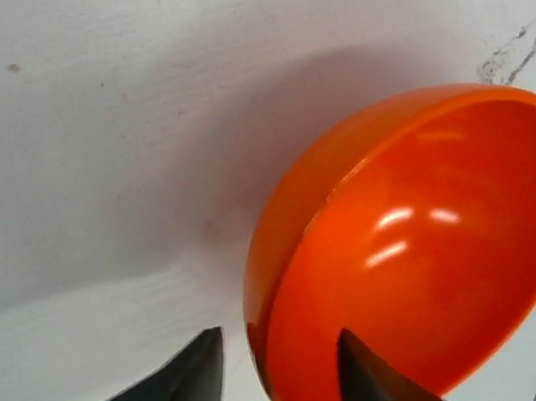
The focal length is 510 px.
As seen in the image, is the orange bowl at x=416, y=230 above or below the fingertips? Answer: Above
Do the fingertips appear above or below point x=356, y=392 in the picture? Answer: Above
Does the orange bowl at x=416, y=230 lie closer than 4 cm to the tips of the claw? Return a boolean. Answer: False
